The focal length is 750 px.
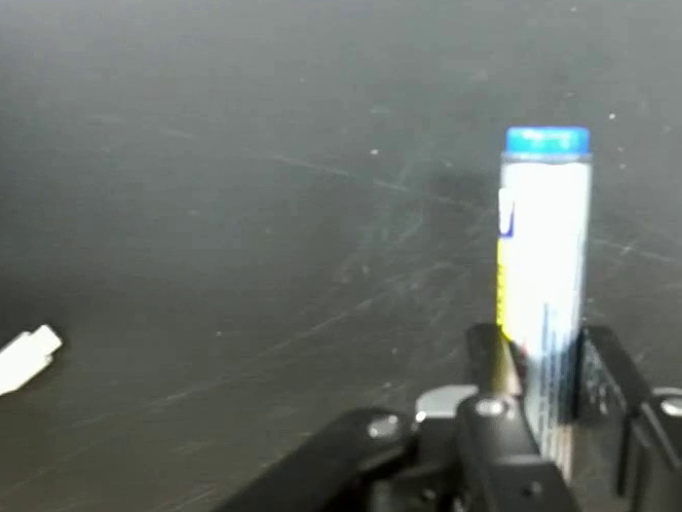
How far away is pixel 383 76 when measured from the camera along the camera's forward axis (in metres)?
0.205

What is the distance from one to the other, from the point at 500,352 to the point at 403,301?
7.6 cm

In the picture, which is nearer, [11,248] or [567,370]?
[567,370]

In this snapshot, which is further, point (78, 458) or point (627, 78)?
point (78, 458)

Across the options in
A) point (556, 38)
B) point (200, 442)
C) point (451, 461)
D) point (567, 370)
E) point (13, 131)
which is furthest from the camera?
point (200, 442)

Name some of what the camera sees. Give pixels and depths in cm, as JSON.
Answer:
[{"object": "marker", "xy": [546, 238], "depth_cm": 15.3}]

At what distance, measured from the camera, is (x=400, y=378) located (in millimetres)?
233

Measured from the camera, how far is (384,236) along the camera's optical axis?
219 millimetres

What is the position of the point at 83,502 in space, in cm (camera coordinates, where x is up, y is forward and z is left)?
(-8.4, 26.0, 8.6)

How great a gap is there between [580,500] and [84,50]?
0.657 feet

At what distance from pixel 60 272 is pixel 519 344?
0.144 metres

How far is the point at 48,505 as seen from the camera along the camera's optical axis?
26.2 centimetres

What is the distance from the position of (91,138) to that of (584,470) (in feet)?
0.586

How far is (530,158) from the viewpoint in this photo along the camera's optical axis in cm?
15.2

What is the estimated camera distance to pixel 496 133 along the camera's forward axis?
20.6 centimetres

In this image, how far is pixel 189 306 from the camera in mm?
233

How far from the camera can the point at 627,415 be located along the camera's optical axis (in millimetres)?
131

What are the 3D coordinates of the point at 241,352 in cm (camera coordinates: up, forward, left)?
(-3.0, 23.6, 3.0)
